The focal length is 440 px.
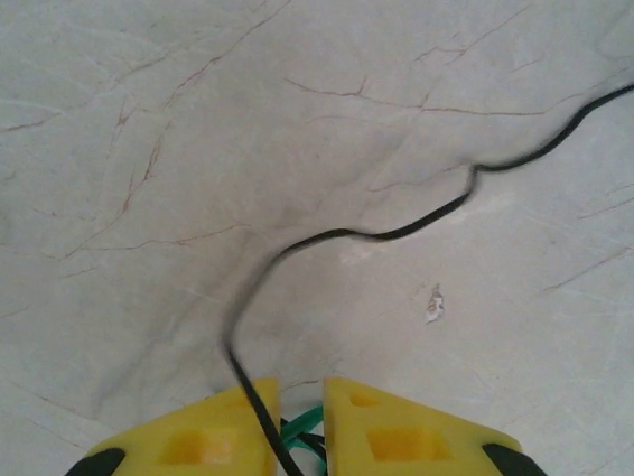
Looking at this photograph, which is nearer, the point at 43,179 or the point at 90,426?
the point at 43,179

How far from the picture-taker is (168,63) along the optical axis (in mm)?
85

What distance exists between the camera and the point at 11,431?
10.9 centimetres

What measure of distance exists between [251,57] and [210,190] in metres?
0.03

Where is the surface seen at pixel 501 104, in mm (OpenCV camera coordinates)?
(42, -30, 101)

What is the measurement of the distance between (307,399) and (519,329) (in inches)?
2.49

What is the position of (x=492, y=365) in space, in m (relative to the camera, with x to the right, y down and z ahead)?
(0.051, 0.037, 0.131)

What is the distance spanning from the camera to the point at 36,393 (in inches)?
4.19

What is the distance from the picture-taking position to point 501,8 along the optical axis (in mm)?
93

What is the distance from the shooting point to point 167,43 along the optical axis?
8.4 centimetres

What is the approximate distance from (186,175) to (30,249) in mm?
38

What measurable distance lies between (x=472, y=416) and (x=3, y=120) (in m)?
0.14

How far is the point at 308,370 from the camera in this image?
11.9 cm

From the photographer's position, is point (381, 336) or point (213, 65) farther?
point (381, 336)

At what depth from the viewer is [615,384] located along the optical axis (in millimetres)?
144

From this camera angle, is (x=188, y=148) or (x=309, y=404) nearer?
(x=188, y=148)

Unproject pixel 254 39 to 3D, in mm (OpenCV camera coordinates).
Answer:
(-12, -39, 86)

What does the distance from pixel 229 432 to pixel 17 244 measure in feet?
0.21

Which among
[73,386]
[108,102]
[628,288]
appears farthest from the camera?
[628,288]

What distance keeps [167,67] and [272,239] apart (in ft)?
0.14

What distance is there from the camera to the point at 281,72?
90mm

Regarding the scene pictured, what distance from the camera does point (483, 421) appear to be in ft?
0.46

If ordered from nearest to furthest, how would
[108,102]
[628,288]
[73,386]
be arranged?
[108,102]
[73,386]
[628,288]
